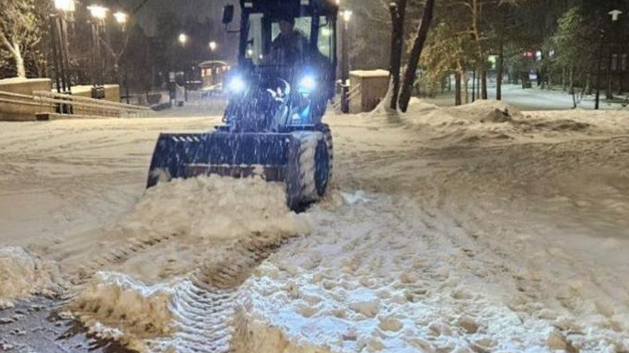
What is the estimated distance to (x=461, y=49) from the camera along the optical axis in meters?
30.7

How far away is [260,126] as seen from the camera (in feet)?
30.6

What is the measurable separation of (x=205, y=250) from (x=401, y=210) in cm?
316

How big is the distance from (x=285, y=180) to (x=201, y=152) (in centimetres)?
135

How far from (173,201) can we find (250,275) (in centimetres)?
226

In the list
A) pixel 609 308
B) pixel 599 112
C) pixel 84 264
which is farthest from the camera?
pixel 599 112

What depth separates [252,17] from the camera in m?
10.9

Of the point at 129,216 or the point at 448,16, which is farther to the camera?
the point at 448,16

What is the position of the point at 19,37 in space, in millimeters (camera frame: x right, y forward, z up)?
(-13257, 27228, 6276)

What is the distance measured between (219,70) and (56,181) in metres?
56.4

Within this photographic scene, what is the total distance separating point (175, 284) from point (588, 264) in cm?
414

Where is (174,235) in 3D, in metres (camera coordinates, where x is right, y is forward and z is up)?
(-1.74, 7.59, -0.74)

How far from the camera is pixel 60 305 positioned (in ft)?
19.0

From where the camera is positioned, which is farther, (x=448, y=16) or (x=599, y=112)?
(x=448, y=16)

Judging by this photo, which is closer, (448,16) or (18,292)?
(18,292)

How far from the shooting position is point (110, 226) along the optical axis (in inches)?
320

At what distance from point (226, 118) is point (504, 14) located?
26.8 meters

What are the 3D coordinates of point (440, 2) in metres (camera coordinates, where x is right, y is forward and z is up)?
(6.17, 30.65, 8.57)

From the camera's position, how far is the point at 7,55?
28503mm

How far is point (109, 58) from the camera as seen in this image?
4421 centimetres

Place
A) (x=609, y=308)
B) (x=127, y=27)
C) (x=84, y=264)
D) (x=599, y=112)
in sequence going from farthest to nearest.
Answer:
(x=127, y=27)
(x=599, y=112)
(x=84, y=264)
(x=609, y=308)

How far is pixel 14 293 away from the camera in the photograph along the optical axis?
598 cm

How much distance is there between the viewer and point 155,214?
7.98m
